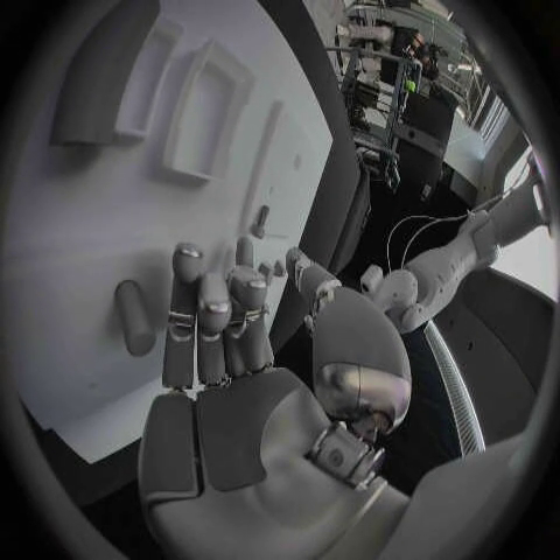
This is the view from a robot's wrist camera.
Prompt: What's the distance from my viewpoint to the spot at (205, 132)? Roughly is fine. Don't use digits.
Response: eight centimetres

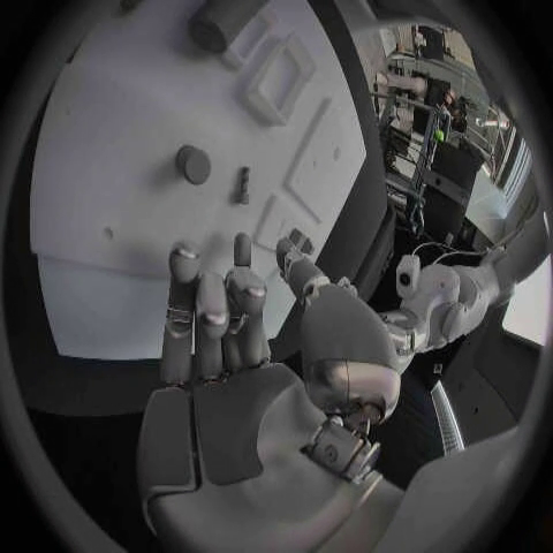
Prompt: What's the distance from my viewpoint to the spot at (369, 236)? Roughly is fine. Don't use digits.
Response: forty-nine centimetres

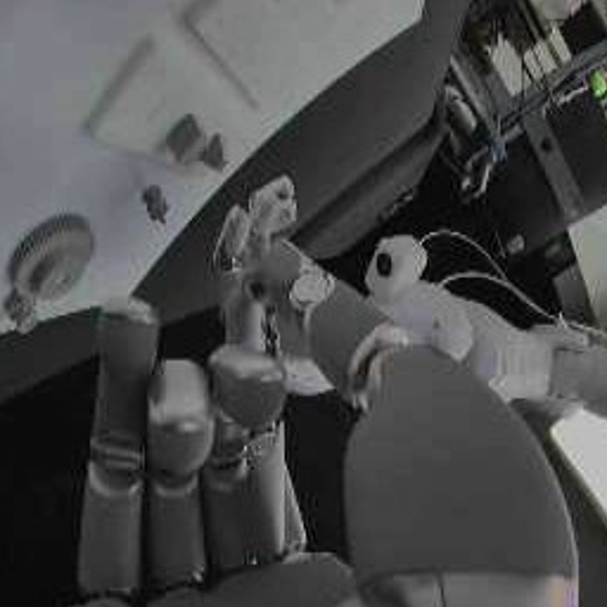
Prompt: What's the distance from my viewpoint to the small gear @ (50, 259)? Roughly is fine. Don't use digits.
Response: sixteen centimetres

